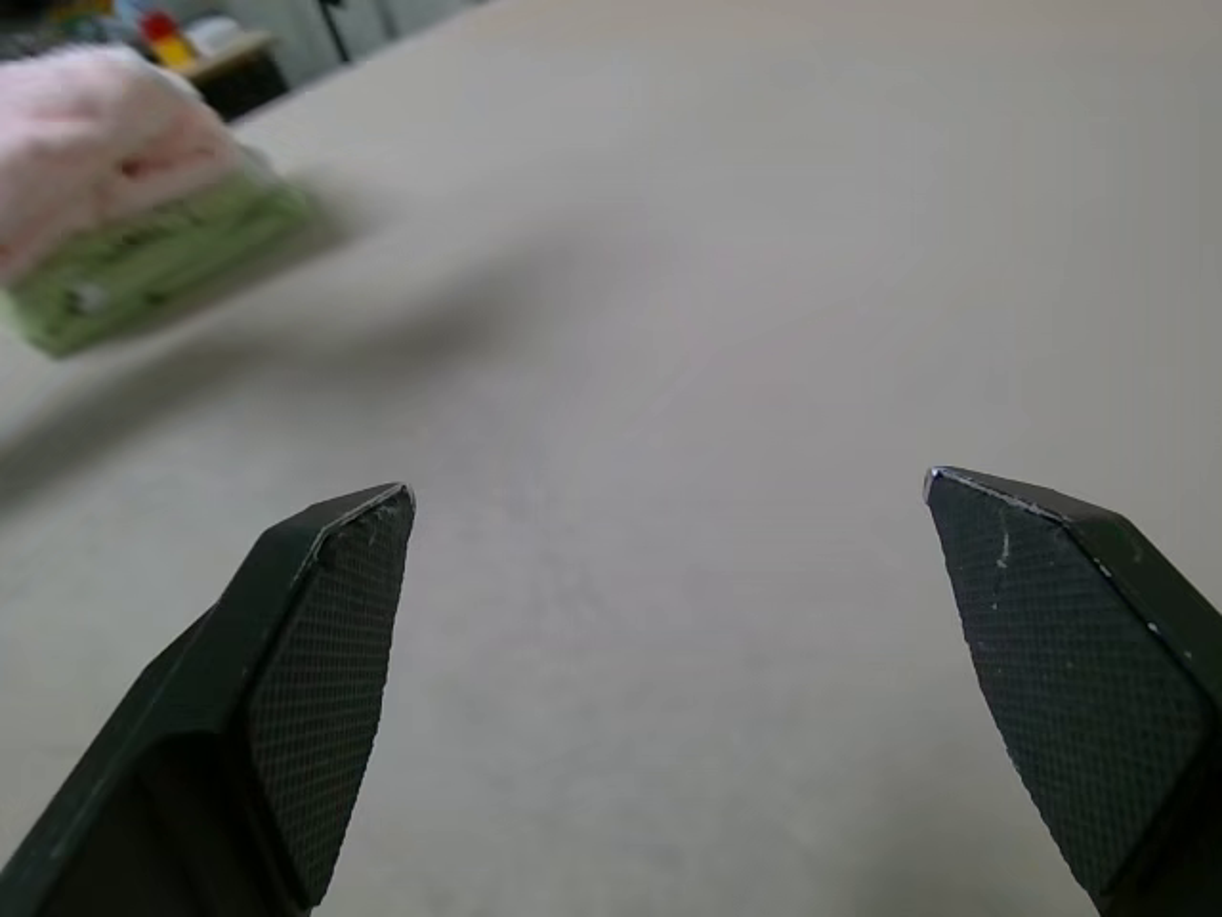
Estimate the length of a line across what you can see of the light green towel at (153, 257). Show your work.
Real span ≈ 4.6 cm
Endpoints: (133, 218), (175, 299)
Span in the image = sqrt((175 - 133)^2 + (299 - 218)^2) = 91 px
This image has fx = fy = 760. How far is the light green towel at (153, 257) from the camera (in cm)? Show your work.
Distance from the camera = focal length * real span / span in the image = 760 * 4.6 / 91 = 38.4 cm
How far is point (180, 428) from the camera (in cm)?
30.2
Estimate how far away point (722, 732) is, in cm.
15.2
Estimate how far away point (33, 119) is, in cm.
35.0
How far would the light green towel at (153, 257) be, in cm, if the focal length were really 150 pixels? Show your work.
Distance from the camera = focal length * real span / span in the image = 150 * 4.6 / 91 = 7.6 cm
